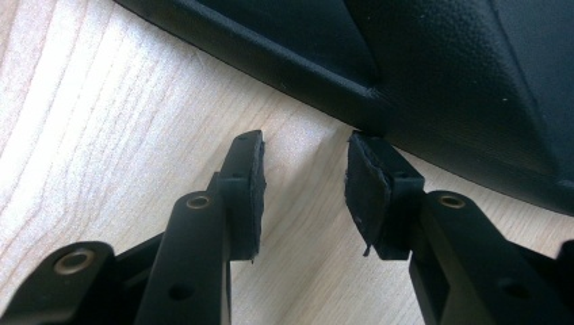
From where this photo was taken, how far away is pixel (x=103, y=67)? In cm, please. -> 10.3
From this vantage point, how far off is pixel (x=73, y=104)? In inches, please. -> 4.1
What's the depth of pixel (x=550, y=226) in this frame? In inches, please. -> 4.8
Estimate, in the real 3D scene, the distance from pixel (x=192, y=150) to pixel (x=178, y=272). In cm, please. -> 6.2
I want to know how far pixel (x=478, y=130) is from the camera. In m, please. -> 0.079
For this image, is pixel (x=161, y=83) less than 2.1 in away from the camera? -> No.
